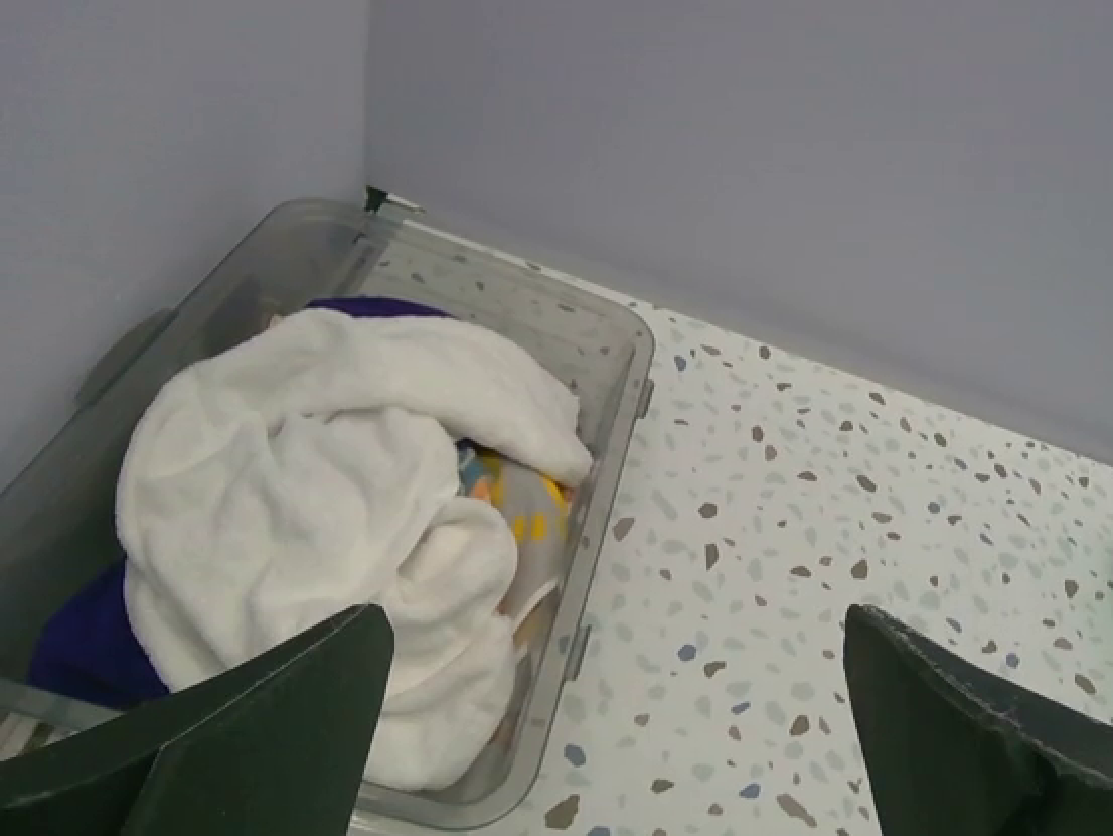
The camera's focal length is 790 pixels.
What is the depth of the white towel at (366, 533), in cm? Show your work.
Real span ≈ 23.0 cm
Opposite edges: (127, 450), (511, 583)
Apparent span = sqrt((511 - 127)^2 + (583 - 450)^2) = 406 px
Distance = focal length * real span / apparent span = 790 * 23.0 / 406 = 44.8 cm
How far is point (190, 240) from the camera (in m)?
0.506
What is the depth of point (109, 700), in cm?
41.5
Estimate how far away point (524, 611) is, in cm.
49.0
